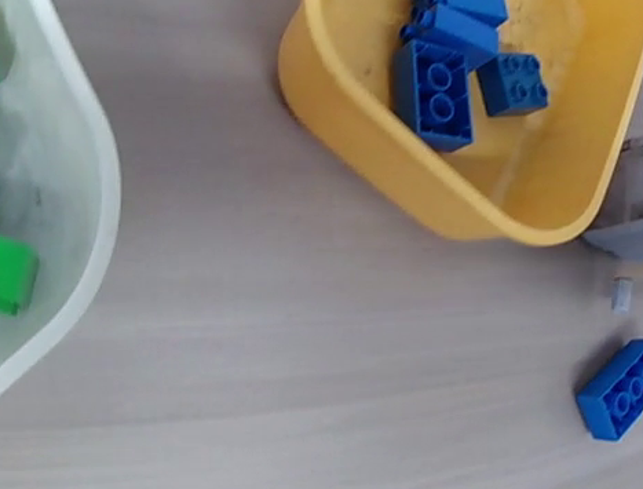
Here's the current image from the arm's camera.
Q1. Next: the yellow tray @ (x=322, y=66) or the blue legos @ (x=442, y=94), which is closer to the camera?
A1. the yellow tray

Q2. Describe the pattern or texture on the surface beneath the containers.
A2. Faint, streaky wood-like grain

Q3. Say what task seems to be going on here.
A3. Toy bricks seem to be getting sorted into containers by color.

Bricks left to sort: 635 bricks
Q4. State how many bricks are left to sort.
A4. There are 635 bricks left to sort.

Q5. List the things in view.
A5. There is a yellow container with blue bricks, a pale container with a green block, part of a grey container, a small grey piece and a blue brick on a greyish surface.

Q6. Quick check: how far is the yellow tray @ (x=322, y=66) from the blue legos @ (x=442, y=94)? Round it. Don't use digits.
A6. eight centimetres

